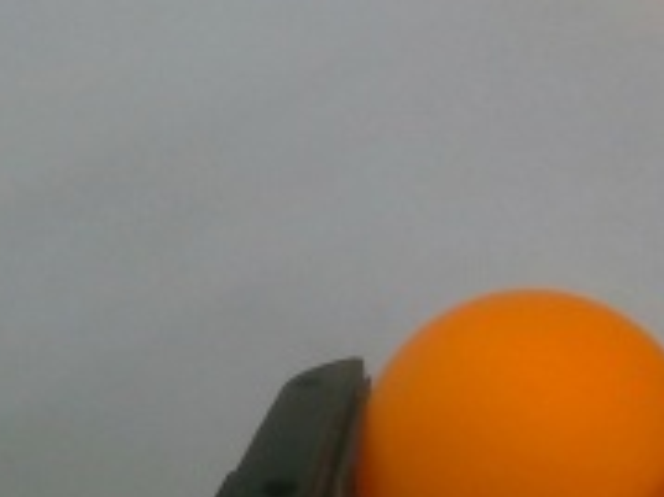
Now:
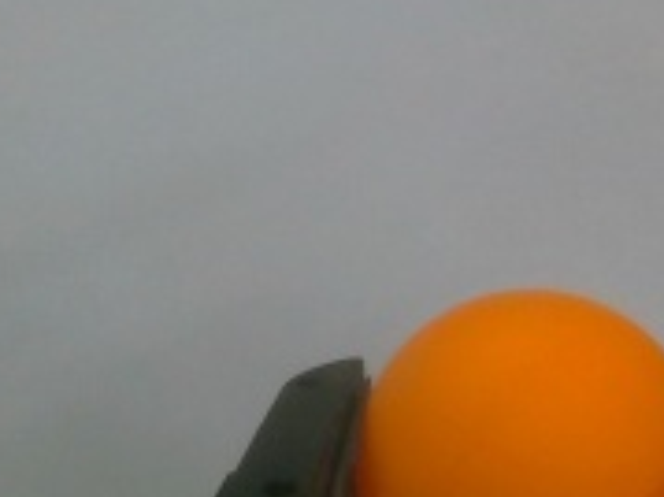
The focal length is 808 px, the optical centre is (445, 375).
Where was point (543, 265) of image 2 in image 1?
[472, 224]
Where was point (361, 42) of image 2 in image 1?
out of view
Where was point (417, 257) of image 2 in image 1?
[329, 217]
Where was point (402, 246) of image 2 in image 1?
[312, 205]
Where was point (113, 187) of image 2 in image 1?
out of view
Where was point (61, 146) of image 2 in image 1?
out of view
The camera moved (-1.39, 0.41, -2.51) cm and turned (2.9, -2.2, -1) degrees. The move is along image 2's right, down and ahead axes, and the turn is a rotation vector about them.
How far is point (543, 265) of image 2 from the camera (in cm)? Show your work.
Same point in image 1: (472, 224)
Lens distortion: small
Corrected for the turn = (472, 224) rotated by (-2.9, 2.2, 1) degrees = (505, 266)
Disparity in x = 505 - 543 = -38 px
Pixels from centre = 505 - 445 = 60 px
Depth = (focal length * move right - pixels from centre * move ahead) / disparity = (808 * (-1.39) - 60 * (-2.51)) / (-38) = (-1123.12 - (-150.6)) / (-38) = -972.52 / (-38) = 25.6 cm
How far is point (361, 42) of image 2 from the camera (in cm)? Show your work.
Same point in image 1: out of view, so can't triangulate
Depth by eye ~ 29.5 cm
